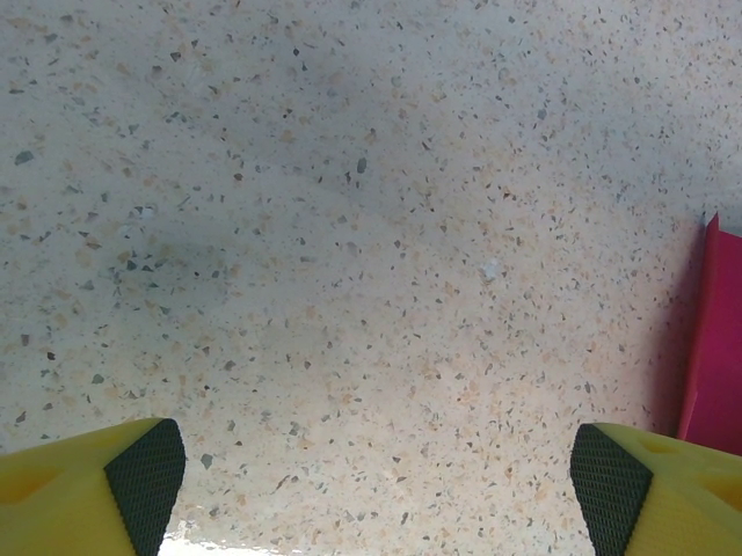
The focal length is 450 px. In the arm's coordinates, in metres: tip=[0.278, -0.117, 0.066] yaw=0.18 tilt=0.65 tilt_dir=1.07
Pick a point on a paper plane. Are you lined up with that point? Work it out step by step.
Paper plane: pixel (718, 335)
Where the gripper would land if lowered vertically: (301, 386)
Gap right in the image: about 0.203 m
Gap up in the image: about 0.009 m
Image right, in the arm's axes = (cos(yaw), sin(yaw)) = (cos(0.18), sin(0.18)) = (0.984, 0.179)
Image up, in the arm's axes = (-sin(yaw), cos(yaw)) = (-0.179, 0.984)
Move = gap right * image right + gap up * image up = 0.203 * (0.984, 0.179) + 0.009 * (-0.179, 0.984) = (0.198, 0.045) m
New position = tip + move = (0.278, -0.117) + (0.198, 0.045) = (0.476, -0.072) m
Distance to move = sqrt(0.198^2 + 0.045^2) = 0.203 m
Lined up (within 0.02 m)? 0.203 >= 0.02, so no
